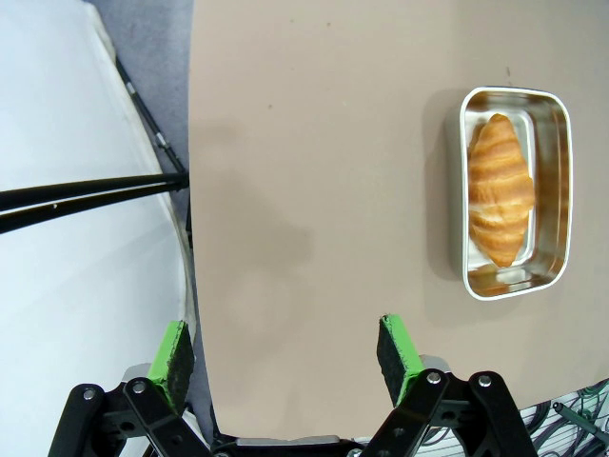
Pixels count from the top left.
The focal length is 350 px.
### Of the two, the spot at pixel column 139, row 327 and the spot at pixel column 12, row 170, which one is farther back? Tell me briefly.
The farther one is the spot at pixel column 139, row 327.

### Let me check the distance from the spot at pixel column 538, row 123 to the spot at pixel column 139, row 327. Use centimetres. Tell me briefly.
About 88.4 centimetres apart.

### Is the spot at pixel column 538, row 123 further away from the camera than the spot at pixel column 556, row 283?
no

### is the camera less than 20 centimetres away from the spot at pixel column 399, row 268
no

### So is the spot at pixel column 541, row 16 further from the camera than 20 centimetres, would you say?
yes

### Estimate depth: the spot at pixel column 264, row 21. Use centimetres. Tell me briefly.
27.9 centimetres, roughly.

